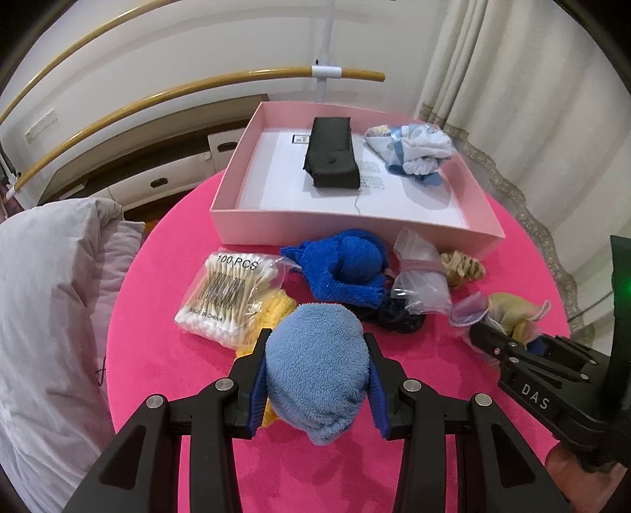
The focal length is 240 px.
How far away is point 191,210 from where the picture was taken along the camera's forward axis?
25.4cm

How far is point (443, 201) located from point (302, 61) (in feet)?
3.700

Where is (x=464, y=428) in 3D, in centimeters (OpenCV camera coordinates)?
(5.0, 5.1, 6.1)

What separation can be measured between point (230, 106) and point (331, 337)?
1.206 m

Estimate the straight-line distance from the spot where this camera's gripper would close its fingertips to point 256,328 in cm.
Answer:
5.7

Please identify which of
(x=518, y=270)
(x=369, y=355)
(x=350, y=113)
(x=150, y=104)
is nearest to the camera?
(x=369, y=355)

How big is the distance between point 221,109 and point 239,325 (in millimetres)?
1134

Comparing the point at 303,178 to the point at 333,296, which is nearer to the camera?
the point at 333,296

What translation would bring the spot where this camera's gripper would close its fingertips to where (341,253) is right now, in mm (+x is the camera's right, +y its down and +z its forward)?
(19, -51, 57)

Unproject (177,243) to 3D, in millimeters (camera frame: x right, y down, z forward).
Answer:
(-145, -33, 231)

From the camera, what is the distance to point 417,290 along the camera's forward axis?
0.187m

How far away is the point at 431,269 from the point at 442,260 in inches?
1.47

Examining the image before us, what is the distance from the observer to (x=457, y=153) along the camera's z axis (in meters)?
0.275

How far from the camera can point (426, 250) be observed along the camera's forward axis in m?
0.204

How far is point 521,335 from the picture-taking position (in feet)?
0.452

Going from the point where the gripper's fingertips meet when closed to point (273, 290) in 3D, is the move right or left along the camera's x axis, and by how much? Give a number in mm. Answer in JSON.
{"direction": "left", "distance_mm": 32}

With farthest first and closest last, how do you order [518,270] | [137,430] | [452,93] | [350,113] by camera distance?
[452,93] > [350,113] > [518,270] > [137,430]

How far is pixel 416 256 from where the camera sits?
0.655 feet

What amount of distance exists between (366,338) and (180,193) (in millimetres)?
1359

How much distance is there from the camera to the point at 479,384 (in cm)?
18.0

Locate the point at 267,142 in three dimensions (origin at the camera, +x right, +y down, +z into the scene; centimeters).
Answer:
(-6.9, -18.8, 31.3)

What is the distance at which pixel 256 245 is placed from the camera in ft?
0.787

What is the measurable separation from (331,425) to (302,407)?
0.59 inches

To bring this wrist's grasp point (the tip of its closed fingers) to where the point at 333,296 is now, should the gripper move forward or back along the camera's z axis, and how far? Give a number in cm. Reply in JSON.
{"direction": "forward", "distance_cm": 4.2}

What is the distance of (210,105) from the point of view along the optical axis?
35.94 inches

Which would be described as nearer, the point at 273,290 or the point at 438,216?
the point at 273,290
